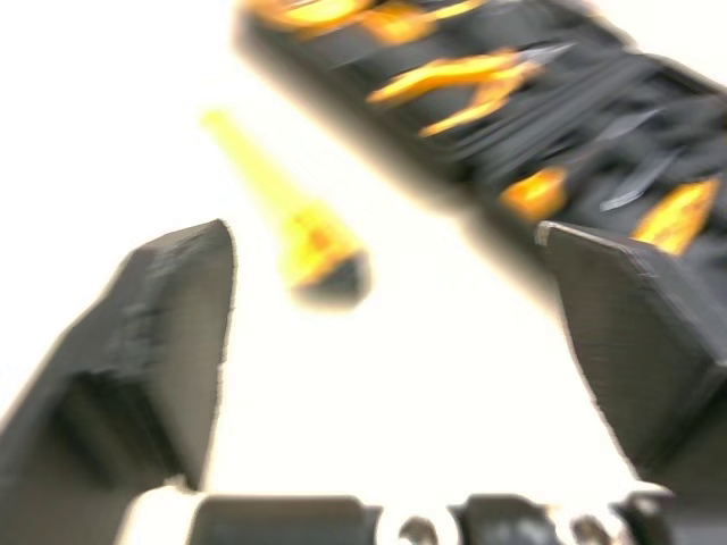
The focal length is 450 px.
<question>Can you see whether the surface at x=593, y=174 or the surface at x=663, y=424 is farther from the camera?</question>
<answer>The surface at x=593, y=174, it's more distant.</answer>
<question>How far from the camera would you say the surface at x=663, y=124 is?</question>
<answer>I'd say 0.263 m.</answer>
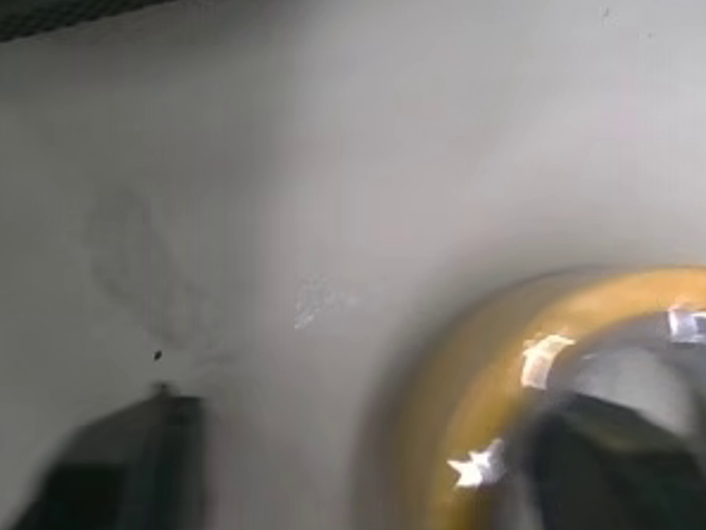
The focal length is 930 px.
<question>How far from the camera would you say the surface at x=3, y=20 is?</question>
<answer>I'd say 0.088 m.</answer>
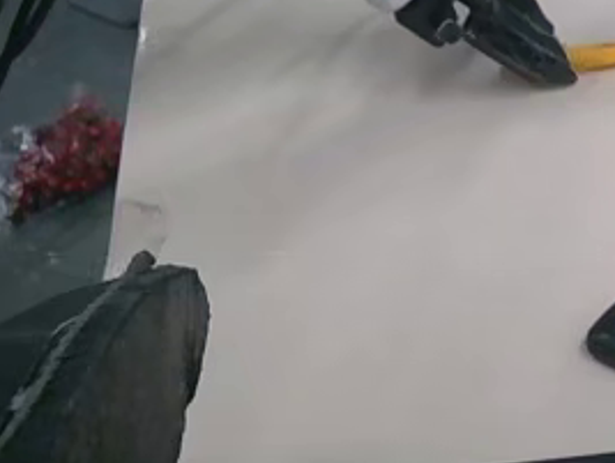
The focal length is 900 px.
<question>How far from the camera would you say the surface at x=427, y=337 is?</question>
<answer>I'd say 0.363 m.</answer>
